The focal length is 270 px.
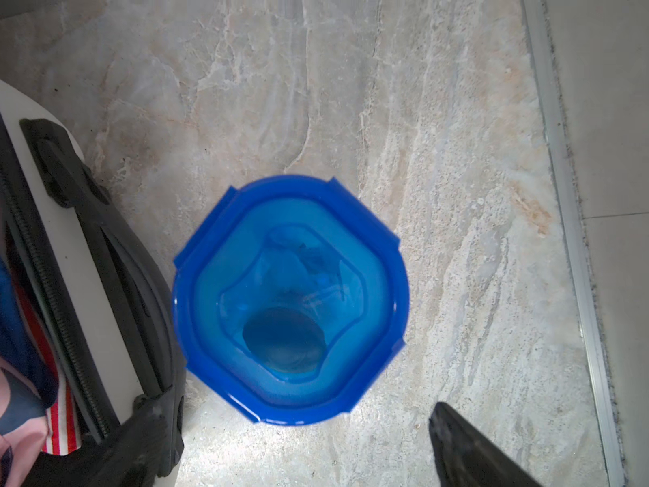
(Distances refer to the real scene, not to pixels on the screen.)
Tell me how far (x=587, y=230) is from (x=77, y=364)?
45.3 cm

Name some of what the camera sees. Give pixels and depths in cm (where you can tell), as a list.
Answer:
- luggage (54, 235): 13.4 cm
- floor strip (572, 253): 29.1 cm
- blue-lidded clear container (290, 295)

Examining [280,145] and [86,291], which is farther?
[280,145]

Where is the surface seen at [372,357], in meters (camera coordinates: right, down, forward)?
(0.018, 0.042, 0.107)

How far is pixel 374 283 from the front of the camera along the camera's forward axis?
0.367ft

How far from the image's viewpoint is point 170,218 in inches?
8.78

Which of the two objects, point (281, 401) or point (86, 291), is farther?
point (86, 291)

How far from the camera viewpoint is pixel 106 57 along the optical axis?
213mm

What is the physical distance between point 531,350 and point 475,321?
6.3 centimetres

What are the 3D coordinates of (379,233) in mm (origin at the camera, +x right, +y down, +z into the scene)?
(20, -3, 107)

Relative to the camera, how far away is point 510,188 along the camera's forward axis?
0.276 meters

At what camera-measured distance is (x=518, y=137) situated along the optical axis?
0.906 ft

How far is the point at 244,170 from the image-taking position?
0.234m

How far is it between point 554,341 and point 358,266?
0.280m

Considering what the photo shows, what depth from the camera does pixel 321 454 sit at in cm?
25.0

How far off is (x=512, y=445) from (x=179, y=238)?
36.8 centimetres

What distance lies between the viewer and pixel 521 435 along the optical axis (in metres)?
0.283

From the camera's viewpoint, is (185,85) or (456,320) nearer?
(185,85)
